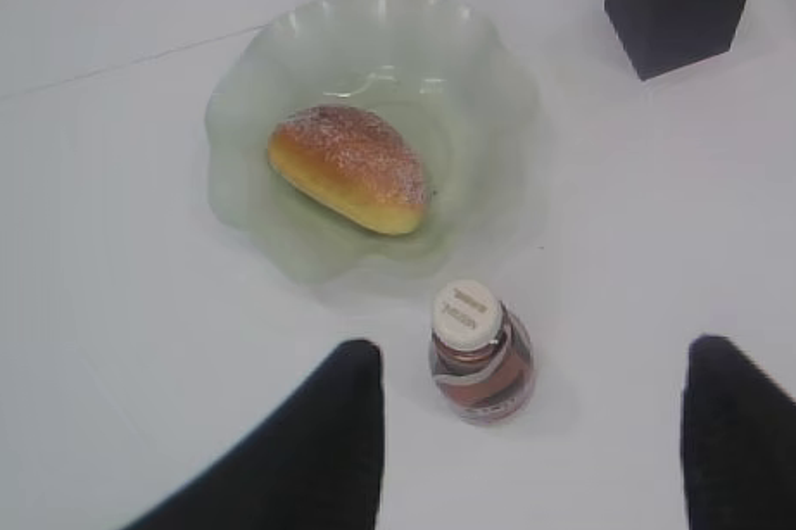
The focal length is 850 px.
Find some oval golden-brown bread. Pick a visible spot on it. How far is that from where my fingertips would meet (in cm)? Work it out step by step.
Where the fingertips would meet: pixel (533, 399), depth ≈ 12.0 cm
Oval golden-brown bread: pixel (346, 164), depth ≈ 53.2 cm
Ahead = object depth - fingertip depth = 53.2 - 12.0 = 41.2 cm
Right of the fingertips ≈ -10.9 cm
Down from the fingertips ≈ -3.9 cm
Straight-line distance = √(ahead² + right² + down²) = √(41.2² + (-10.9)² + (-3.9)²) = 42.8 cm
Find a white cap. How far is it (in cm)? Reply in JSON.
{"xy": [468, 311], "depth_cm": 38.3}
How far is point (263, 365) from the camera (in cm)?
54.6
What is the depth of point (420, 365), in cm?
54.2
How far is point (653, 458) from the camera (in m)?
0.512
